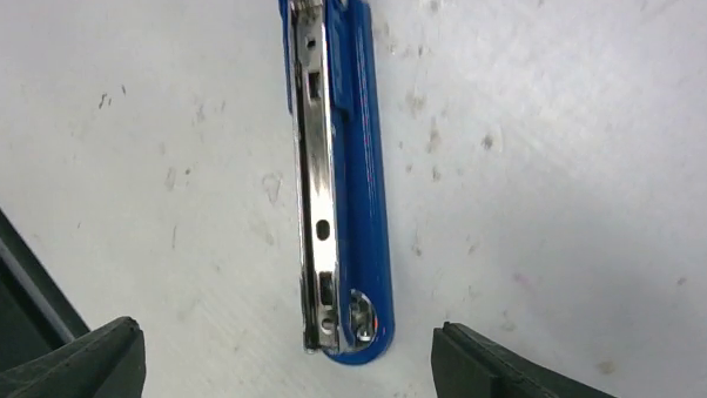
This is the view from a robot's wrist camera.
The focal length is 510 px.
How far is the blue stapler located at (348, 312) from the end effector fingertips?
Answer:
0.060 m
